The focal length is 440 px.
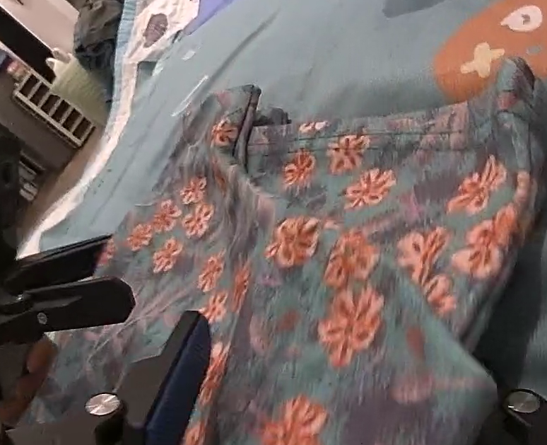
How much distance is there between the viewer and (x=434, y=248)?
101 mm

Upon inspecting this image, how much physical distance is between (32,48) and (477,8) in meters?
4.171

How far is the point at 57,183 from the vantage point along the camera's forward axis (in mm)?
3994

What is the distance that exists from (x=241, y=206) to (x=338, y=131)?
4.7cm

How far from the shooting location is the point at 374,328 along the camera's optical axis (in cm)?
9.5

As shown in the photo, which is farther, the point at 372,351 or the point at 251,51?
the point at 251,51

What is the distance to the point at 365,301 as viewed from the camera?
10.1 centimetres

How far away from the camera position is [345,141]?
155 mm

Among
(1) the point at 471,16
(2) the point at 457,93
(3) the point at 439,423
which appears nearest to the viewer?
(3) the point at 439,423

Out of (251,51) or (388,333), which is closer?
(388,333)

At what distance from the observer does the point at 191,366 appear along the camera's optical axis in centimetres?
9.6

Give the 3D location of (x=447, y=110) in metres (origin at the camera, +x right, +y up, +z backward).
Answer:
(0.055, 0.036, -0.127)

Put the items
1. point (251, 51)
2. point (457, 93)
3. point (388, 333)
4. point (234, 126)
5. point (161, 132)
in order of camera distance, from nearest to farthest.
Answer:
point (388, 333) → point (457, 93) → point (234, 126) → point (251, 51) → point (161, 132)

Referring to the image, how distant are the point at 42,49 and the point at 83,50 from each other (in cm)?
269.2

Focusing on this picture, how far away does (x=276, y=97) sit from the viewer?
23.8 centimetres

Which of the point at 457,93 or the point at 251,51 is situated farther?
the point at 251,51

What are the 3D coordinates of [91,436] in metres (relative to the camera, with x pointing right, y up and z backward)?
(-0.033, -0.038, -0.066)

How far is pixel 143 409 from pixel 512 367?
7.6cm

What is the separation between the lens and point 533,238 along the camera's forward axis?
0.091 m

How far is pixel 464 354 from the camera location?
0.248ft

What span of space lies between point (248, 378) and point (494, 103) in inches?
4.05

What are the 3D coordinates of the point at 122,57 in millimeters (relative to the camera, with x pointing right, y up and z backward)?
(-468, 493, -1206)

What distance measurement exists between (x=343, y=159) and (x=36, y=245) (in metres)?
1.058
